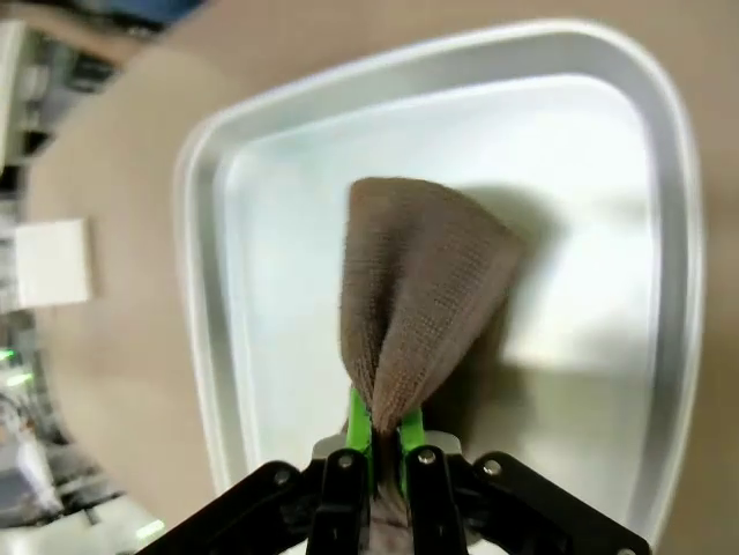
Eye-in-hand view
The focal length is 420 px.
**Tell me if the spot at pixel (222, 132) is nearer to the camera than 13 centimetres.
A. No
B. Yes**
A

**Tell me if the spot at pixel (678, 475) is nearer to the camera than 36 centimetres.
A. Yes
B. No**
A

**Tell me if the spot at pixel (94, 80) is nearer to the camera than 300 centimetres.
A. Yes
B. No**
A

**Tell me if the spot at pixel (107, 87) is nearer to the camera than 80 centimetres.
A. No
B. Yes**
B

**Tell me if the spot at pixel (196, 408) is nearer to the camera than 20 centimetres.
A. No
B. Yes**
A

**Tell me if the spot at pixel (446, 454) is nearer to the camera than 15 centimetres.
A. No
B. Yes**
B

